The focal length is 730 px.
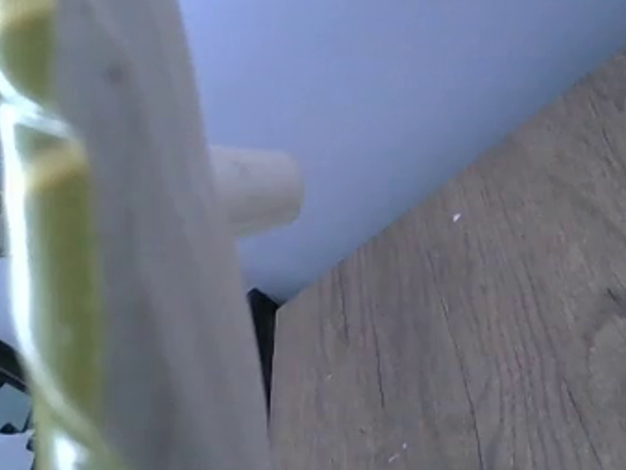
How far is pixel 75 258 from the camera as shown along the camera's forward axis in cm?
5.9

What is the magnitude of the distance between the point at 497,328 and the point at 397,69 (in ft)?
0.866

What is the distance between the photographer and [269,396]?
0.614 metres

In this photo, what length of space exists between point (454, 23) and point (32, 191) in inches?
23.01

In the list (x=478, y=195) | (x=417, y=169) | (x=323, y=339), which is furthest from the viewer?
(x=417, y=169)

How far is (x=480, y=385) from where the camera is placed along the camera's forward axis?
0.437 metres

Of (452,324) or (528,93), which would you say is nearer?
(452,324)

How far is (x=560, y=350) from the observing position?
41.1 cm

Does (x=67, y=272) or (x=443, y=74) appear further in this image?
(x=443, y=74)

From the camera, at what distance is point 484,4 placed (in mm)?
596

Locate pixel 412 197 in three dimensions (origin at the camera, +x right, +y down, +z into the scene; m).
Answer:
(0.092, -0.034, 0.700)

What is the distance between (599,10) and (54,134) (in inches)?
24.07

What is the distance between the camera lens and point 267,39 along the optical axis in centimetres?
61.2

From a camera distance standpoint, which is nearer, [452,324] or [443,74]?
[452,324]

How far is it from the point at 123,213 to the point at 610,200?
1.440ft

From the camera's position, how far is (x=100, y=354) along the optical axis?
58 millimetres

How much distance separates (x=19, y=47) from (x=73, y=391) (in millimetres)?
30

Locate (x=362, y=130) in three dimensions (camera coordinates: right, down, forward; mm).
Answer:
(42, -92, 660)

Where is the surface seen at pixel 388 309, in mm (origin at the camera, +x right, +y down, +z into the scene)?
(56, 58, 556)

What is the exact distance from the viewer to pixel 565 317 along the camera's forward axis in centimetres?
42.2

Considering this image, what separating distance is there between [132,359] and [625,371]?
361 millimetres

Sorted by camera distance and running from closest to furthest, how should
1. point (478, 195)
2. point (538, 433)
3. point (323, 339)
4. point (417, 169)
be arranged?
point (538, 433), point (478, 195), point (323, 339), point (417, 169)

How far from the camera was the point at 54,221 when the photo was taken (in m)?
0.060
